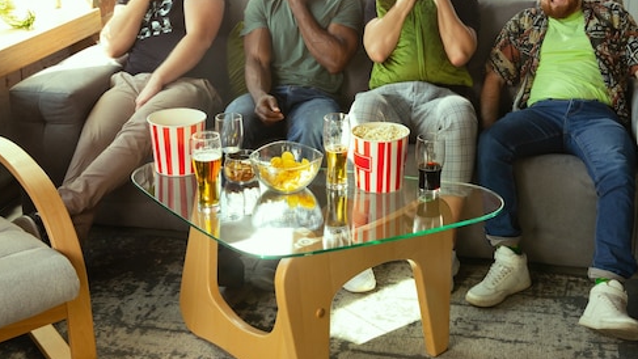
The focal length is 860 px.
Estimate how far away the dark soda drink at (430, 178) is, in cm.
224.6
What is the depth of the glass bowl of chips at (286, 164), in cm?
223.4
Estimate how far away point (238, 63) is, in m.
3.28
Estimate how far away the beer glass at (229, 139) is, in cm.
229.9
